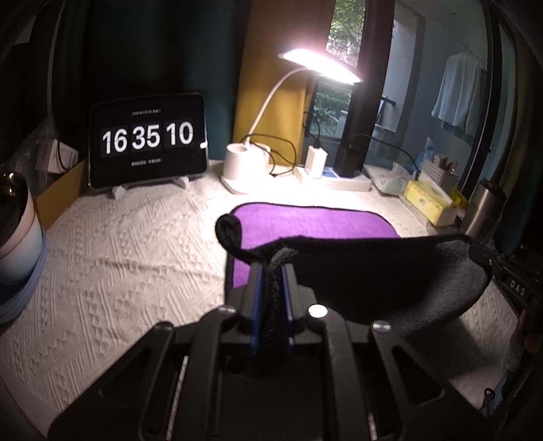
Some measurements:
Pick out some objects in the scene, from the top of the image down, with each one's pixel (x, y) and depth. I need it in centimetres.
1. black tablet: [133, 141]; 31.7 cm
2. white power adapter: [316, 157]; 40.8 cm
3. white plastic basket: [425, 167]; 48.0 cm
4. white desk lamp: [245, 171]; 38.9 cm
5. white power strip: [330, 179]; 44.5 cm
6. white tablet stand: [118, 192]; 30.5 cm
7. yellow tissue box: [427, 197]; 35.7 cm

